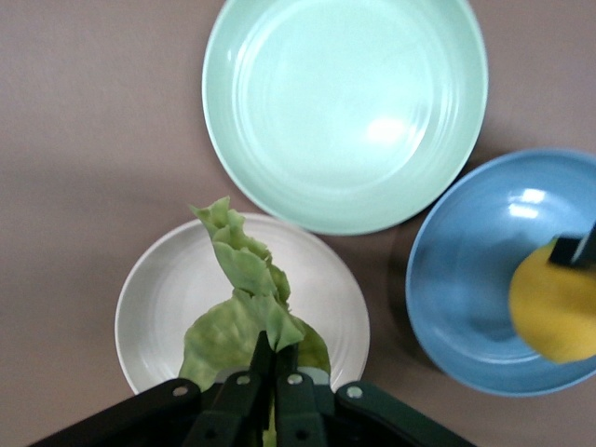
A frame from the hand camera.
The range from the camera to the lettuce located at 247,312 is 0.14m.
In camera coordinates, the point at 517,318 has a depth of 0.27m.
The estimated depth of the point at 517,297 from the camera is 0.27m.
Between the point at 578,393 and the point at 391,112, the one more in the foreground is the point at 391,112.
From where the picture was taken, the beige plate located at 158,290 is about 0.29m away.
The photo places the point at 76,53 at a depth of 0.27m.
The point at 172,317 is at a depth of 0.29m.
